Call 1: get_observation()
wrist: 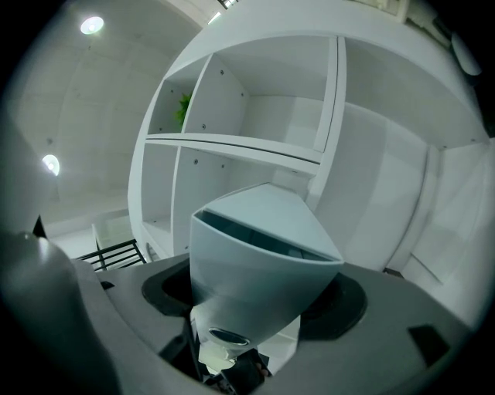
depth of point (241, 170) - 459 millimeters
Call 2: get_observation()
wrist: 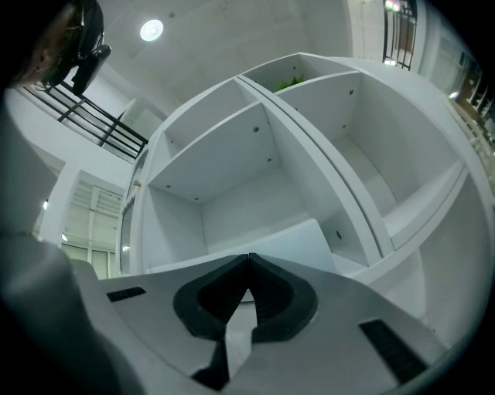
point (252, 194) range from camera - 417 millimeters
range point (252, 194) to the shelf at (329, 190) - 308 millimeters
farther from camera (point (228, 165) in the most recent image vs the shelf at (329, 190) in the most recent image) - Point (228, 165) in the most recent image
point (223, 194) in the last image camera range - 470 millimeters
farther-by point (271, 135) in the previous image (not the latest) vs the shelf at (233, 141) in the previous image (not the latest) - 197 millimeters
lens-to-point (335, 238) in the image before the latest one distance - 330 millimeters
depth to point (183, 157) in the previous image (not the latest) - 281 millimeters
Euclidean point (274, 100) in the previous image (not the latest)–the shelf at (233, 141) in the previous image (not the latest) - 339 millimeters
